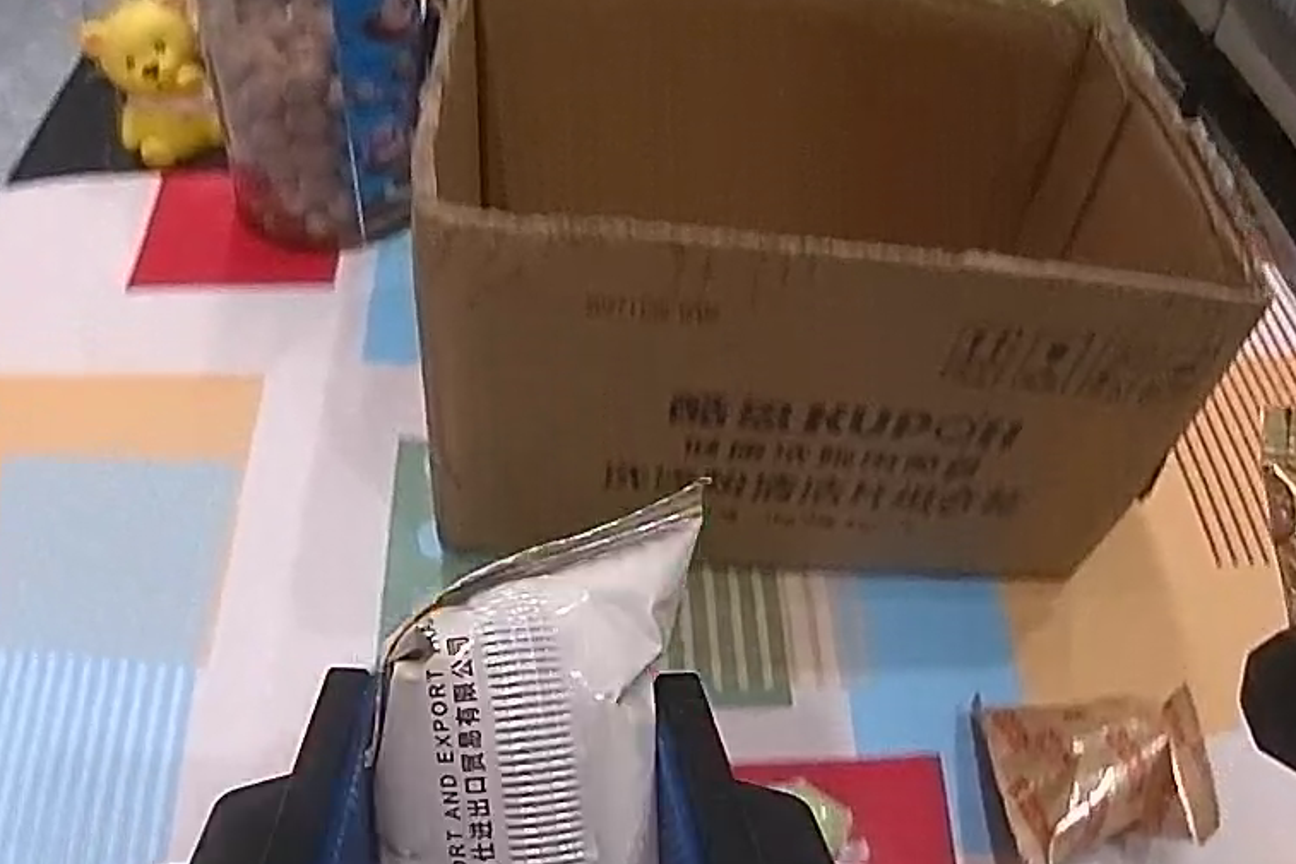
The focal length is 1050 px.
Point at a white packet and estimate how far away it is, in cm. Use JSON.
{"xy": [517, 721], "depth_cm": 9.8}
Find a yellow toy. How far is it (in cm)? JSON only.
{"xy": [146, 41], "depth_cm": 45.9}
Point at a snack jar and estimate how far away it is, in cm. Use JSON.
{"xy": [317, 41], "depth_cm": 37.6}
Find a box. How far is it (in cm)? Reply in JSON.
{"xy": [897, 266], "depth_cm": 23.3}
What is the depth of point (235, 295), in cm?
44.3
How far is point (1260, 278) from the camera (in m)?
0.234
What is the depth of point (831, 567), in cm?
34.8
